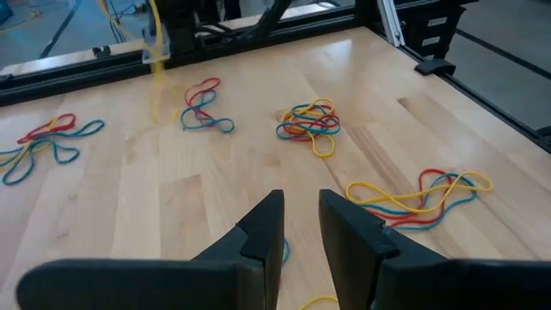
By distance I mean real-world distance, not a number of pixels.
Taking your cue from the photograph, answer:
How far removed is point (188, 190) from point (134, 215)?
6.0 centimetres

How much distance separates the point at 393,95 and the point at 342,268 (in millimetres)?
370

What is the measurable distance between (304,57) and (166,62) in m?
0.251

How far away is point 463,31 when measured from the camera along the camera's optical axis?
7.480ft

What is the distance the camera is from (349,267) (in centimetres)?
7.6

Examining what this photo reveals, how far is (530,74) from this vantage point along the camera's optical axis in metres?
1.795

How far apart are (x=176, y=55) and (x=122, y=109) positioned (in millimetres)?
147

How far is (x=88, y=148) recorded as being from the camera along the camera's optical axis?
37.6cm

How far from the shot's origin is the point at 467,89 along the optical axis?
0.396m

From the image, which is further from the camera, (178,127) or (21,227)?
(178,127)

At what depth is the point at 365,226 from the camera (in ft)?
0.239

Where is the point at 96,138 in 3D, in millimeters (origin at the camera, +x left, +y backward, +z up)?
(255, -389, 28)

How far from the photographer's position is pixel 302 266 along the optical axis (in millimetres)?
239

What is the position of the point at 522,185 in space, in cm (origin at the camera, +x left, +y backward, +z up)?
(-24.4, -27.5, -2.8)

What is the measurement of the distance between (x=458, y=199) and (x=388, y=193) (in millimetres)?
65

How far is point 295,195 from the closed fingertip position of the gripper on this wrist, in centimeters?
18.4

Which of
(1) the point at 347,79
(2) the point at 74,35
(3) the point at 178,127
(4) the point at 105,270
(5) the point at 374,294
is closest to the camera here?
(4) the point at 105,270

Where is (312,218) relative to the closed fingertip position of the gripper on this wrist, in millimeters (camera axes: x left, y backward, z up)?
(-24, -162, -40)

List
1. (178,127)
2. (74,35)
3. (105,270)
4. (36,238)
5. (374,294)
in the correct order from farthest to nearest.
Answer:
(74,35), (178,127), (36,238), (374,294), (105,270)

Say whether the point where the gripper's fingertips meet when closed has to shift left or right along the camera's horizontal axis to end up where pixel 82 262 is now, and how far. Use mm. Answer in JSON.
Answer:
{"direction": "left", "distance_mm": 35}

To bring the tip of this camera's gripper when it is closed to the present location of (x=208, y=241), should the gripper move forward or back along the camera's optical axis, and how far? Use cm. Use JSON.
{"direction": "forward", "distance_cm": 15.5}

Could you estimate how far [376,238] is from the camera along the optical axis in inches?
2.61

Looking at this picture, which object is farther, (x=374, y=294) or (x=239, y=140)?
(x=239, y=140)

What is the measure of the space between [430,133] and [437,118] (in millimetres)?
33

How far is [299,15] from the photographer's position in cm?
58.0

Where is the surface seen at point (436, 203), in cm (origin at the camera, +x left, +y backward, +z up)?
(-15.4, -26.9, -4.5)

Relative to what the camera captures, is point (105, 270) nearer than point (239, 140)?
Yes
